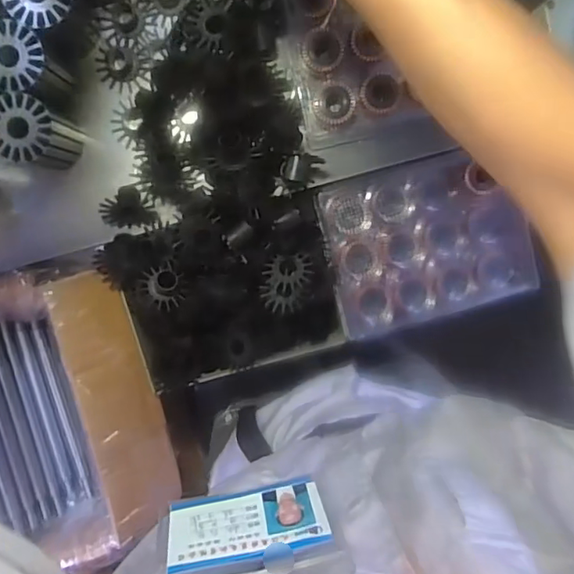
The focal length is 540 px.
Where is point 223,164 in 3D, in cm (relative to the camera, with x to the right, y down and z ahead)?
(-5.6, -10.7, 47.6)

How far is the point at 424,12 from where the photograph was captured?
0.274 metres

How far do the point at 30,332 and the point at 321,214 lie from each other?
0.350m

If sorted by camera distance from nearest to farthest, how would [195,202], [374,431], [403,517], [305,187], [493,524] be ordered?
[493,524] < [403,517] < [374,431] < [195,202] < [305,187]

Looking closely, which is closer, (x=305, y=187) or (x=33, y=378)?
(x=305, y=187)

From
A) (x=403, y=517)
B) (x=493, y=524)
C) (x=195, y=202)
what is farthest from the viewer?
(x=195, y=202)

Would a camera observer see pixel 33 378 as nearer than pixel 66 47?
No

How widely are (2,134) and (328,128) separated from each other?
0.277m

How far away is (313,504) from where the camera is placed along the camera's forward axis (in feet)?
1.029

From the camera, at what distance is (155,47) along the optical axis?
482mm

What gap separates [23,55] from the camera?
415mm

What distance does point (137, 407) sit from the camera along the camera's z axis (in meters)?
0.565

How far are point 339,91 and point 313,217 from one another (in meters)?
0.118

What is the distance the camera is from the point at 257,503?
32.2cm

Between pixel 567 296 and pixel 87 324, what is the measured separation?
41.7 cm

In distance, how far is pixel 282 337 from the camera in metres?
0.565

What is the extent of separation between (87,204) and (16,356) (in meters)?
0.213

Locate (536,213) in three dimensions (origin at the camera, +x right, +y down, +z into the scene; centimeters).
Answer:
(13.8, -4.1, 30.0)

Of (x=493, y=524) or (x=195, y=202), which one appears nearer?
(x=493, y=524)

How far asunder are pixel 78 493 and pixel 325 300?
14.73 inches

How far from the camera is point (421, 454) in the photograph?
0.341 m

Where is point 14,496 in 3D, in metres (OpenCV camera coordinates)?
(-0.296, 0.228, 0.593)

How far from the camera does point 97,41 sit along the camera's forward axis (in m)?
0.487
